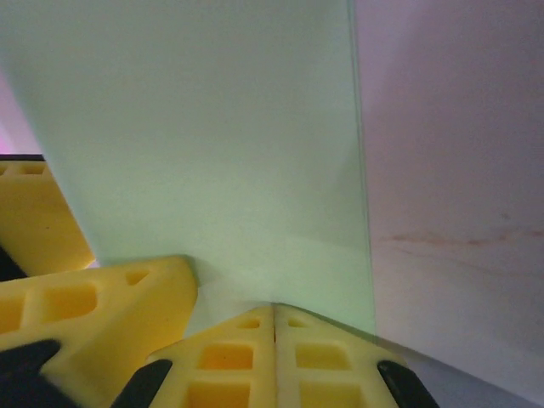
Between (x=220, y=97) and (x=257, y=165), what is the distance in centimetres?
1.5

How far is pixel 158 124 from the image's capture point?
0.070 m

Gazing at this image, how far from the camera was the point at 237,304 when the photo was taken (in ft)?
0.314

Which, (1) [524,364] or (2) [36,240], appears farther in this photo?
(2) [36,240]

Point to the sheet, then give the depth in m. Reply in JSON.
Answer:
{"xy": [204, 136], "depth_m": 0.068}

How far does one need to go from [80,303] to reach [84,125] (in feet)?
0.129

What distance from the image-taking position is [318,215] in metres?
0.066

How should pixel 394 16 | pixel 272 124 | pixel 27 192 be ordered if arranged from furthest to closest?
1. pixel 27 192
2. pixel 272 124
3. pixel 394 16

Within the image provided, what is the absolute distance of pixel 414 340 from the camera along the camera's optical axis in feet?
0.214

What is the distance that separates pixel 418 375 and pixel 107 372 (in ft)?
0.204

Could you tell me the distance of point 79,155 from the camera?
7.8 cm

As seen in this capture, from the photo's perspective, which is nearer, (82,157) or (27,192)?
(82,157)

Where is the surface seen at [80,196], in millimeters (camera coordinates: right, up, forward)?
(-49, 2, 86)

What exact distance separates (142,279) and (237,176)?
0.111 ft

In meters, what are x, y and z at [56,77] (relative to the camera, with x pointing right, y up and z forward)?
(-0.045, 0.027, 0.069)

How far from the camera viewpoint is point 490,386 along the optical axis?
58 mm

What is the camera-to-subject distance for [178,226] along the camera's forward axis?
0.083 metres

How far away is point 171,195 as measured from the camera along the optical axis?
0.078 metres
